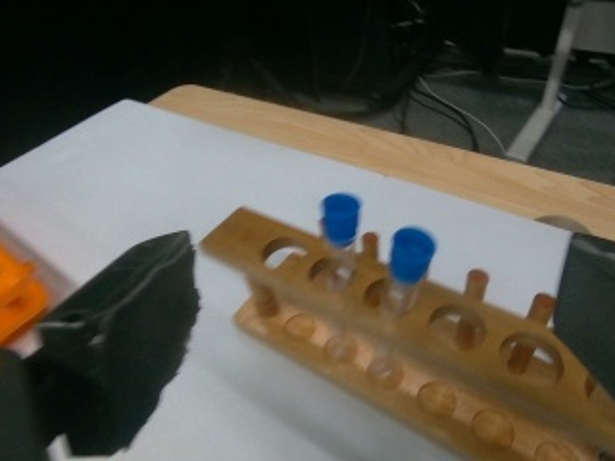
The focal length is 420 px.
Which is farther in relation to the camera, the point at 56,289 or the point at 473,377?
the point at 56,289

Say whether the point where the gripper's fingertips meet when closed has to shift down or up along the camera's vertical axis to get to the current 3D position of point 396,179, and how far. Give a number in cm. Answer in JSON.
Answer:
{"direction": "up", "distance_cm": 5.3}

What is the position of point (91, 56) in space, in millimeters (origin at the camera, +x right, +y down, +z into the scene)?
(-573, -463, 1137)

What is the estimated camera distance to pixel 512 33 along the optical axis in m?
1.851

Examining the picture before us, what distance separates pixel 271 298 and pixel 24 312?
179 mm

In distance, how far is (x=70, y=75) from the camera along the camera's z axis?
3.596 feet

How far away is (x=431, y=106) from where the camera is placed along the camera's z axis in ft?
5.543

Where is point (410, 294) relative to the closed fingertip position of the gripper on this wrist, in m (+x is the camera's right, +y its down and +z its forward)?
(0.026, 0.019, 0.054)

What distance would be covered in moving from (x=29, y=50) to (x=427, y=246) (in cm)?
116.8

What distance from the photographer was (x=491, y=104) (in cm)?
164.3

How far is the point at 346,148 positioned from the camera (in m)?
0.460

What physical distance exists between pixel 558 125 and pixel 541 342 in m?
1.594

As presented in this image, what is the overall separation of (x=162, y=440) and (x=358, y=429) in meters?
0.111

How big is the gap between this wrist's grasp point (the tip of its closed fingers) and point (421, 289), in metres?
0.082

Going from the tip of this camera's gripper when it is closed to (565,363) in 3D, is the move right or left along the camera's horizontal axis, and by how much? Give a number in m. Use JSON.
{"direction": "right", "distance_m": 0.081}

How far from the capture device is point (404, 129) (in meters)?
1.597

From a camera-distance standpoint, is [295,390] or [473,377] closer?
[473,377]

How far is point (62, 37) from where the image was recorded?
105.7cm

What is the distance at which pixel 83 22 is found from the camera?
109.3cm

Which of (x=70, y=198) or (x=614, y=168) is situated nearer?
(x=70, y=198)

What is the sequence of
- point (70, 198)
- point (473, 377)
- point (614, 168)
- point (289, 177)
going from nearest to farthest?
point (473, 377) → point (289, 177) → point (70, 198) → point (614, 168)

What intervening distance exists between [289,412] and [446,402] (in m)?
0.088

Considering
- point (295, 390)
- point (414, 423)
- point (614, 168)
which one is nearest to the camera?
point (414, 423)

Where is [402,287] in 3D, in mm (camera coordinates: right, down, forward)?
(37, 22, 161)

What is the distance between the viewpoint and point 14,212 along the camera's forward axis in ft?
1.391

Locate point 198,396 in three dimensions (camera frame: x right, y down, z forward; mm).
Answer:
(-65, 100, 255)

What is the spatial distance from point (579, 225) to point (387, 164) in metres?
0.184
